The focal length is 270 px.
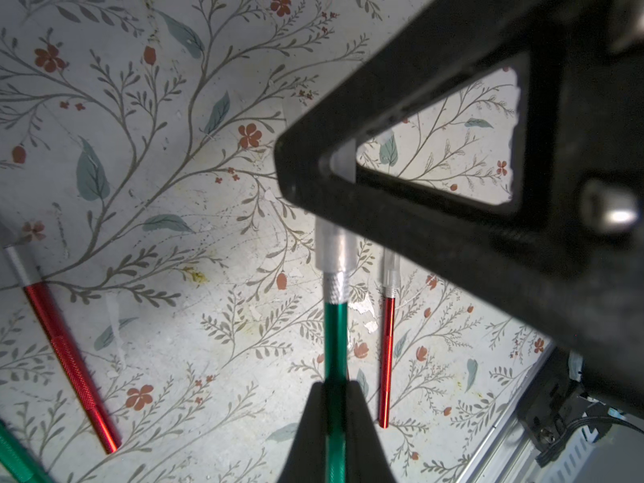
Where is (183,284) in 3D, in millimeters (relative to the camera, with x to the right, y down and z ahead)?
(-85, 25, 170)

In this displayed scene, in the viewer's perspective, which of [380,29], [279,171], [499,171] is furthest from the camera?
[499,171]

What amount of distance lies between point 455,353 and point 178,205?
9.60 inches

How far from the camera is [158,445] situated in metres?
0.17

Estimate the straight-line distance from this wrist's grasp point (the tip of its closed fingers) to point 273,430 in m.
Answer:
0.12

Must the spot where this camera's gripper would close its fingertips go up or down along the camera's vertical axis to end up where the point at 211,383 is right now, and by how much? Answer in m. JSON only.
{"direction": "down", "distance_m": 0.034}

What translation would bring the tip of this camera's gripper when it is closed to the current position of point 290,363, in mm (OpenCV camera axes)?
(-26, 29, 94)

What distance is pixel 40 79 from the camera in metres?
0.15

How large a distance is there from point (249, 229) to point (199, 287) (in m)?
0.05

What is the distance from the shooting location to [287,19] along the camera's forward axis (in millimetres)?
190

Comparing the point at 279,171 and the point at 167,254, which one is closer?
the point at 279,171

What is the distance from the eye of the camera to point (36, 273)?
0.482 ft

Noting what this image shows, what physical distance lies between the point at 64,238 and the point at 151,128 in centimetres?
7.3

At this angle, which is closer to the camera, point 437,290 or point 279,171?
point 279,171

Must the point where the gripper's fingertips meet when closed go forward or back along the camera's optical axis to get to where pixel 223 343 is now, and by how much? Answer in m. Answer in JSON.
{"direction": "forward", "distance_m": 0.082}

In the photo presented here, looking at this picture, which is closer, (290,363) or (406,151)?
(290,363)

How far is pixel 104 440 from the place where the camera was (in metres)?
0.15

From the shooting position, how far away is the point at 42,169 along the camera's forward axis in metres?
0.15

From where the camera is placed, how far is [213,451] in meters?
0.17

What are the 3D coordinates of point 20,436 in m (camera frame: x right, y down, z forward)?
(-0.156, 0.095, 0.147)

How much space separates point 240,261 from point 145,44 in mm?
133

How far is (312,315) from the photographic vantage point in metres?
0.20

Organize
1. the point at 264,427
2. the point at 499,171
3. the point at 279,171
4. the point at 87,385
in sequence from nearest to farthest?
the point at 279,171
the point at 87,385
the point at 264,427
the point at 499,171

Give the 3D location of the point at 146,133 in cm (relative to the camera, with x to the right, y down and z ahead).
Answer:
(-10.4, -6.0, 16.4)

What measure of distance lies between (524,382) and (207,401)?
0.29m

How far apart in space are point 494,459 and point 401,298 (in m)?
0.18

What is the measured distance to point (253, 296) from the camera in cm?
18.3
